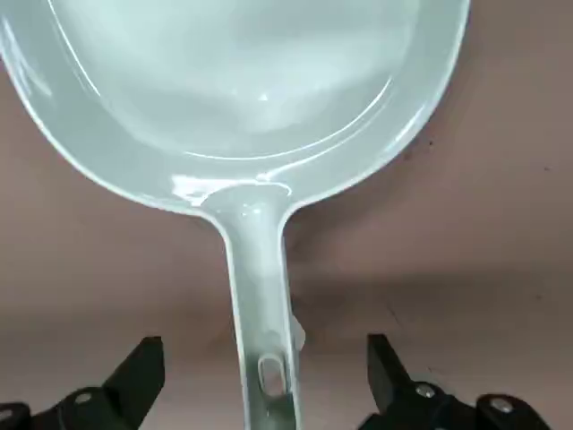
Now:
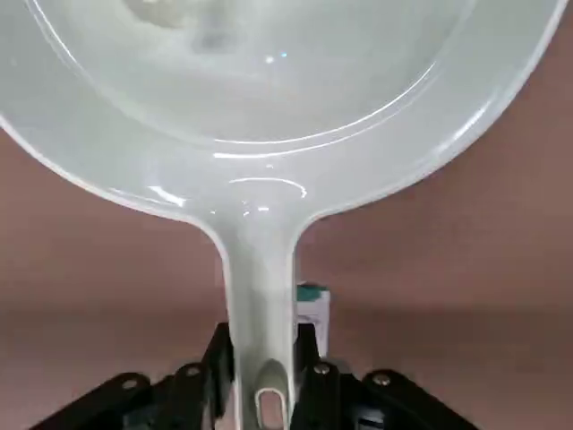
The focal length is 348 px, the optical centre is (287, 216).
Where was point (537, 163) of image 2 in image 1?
out of view
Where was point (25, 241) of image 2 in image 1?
[19, 245]
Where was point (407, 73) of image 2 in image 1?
out of view
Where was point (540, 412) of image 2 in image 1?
out of view
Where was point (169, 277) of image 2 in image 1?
[204, 271]
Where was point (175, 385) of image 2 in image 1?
on the gripper
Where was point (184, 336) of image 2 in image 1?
[227, 340]
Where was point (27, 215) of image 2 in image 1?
[17, 212]
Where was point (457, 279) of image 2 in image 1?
[554, 240]
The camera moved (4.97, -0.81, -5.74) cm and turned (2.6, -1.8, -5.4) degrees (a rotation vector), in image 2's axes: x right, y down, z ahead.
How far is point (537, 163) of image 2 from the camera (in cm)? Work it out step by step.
In image 1: out of view, so can't triangulate
Estimated depth: about 26.2 cm
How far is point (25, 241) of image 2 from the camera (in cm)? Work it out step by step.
In image 1: (19, 245)
Lens distortion: small
Without the rotation = (19, 245) rotated by (-2.6, 1.8, 5.4) degrees = (33, 236)
Disparity in x = 33 - 25 = 8 px, too small to triangulate
Estimated depth: about 31.0 cm
